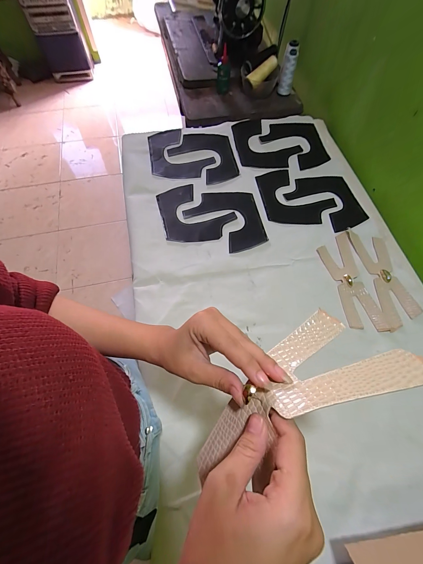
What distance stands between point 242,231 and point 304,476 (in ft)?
1.657

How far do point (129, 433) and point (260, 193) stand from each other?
58.5 cm

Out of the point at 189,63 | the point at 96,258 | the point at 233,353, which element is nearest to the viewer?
the point at 233,353

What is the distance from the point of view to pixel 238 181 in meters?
0.658

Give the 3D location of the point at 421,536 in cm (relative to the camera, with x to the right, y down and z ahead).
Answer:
(26.6, 32.1, 31.5)

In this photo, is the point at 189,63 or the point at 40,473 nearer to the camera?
the point at 40,473

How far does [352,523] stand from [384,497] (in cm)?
6.3

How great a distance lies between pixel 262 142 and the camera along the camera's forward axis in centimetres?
71.2

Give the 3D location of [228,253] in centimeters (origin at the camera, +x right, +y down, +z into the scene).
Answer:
(3.9, -6.4, 56.6)

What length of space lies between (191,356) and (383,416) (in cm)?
40.3

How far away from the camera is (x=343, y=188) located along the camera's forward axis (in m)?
0.633

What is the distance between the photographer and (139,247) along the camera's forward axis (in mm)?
570

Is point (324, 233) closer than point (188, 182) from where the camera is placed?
Yes

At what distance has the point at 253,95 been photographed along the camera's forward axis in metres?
0.818

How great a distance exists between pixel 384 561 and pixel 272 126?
896 millimetres

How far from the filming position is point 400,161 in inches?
22.43

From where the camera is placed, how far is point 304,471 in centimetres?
14.8

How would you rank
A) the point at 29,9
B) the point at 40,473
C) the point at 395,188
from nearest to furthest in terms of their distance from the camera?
1. the point at 40,473
2. the point at 395,188
3. the point at 29,9

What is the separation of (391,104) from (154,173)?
59.6 cm

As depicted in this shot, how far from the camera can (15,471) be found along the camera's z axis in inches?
5.09

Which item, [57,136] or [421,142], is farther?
[57,136]

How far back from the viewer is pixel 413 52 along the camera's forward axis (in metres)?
0.519

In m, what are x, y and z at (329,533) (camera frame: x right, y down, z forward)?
(0.169, 0.360, 0.357)
